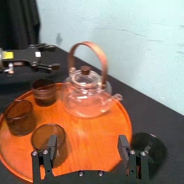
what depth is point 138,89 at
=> 548 millimeters
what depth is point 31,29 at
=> 1017 millimeters
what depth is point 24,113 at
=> 378 millimeters
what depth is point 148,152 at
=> 327 millimeters
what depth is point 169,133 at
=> 374 millimeters
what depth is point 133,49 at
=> 510 millimeters
